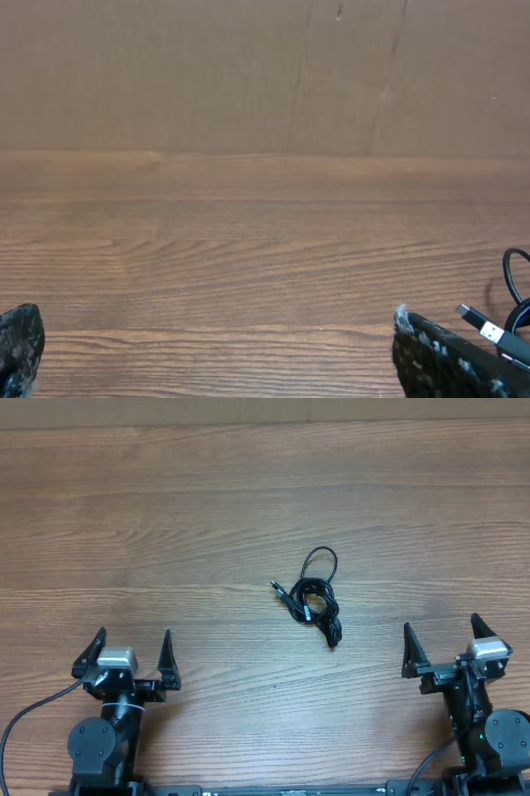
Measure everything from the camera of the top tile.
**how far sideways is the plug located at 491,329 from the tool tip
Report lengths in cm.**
20.5cm right, more or less.

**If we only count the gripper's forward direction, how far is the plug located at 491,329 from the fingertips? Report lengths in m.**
I'd say 0.129m.

